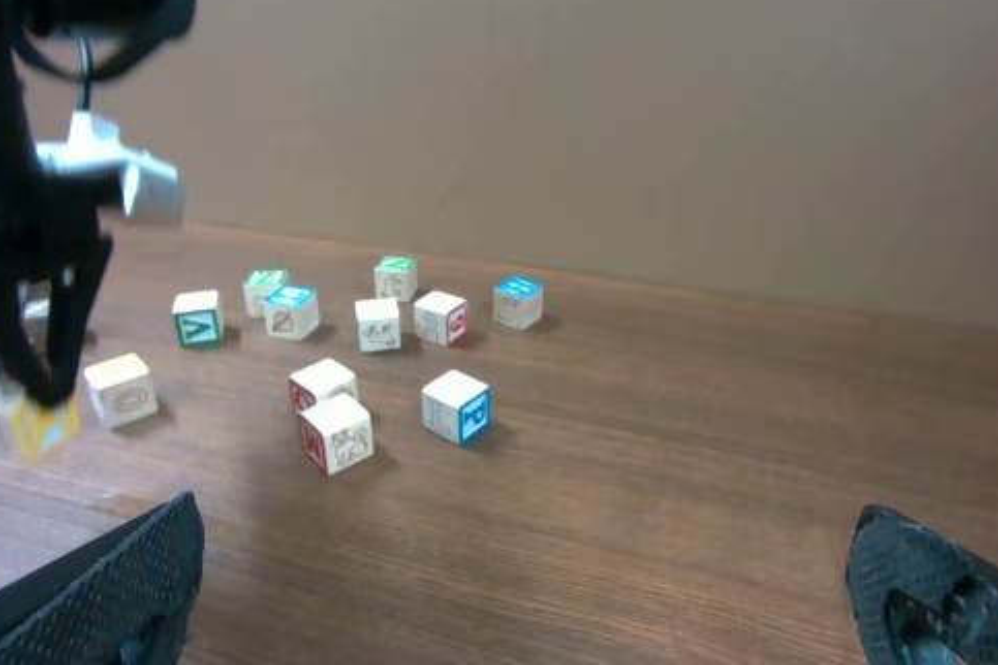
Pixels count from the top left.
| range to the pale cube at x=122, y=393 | 40.3 centimetres |
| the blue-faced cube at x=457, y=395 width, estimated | 4.5 centimetres |
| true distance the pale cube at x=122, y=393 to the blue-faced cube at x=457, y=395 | 20.4 centimetres |
